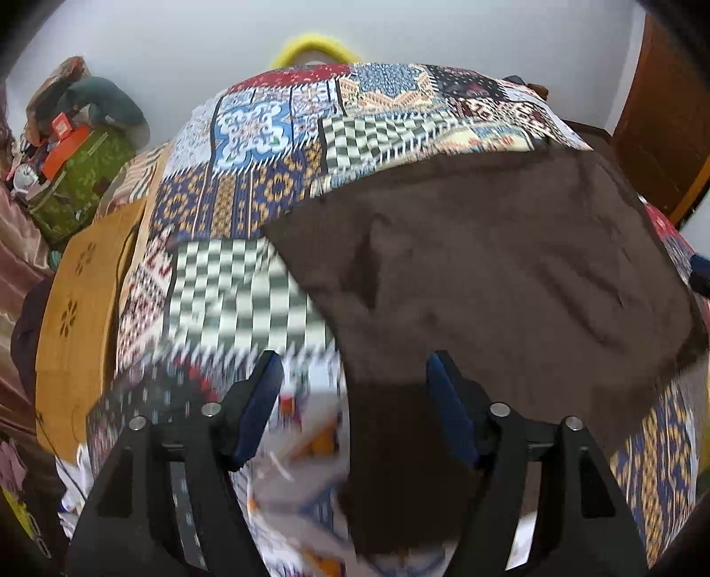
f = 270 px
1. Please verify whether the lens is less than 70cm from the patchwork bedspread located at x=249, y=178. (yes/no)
yes
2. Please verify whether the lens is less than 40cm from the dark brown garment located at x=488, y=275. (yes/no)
yes
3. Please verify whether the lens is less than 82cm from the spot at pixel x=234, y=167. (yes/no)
yes
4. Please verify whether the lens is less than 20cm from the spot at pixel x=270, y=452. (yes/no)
yes
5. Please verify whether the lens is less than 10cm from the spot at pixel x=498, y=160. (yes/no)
no
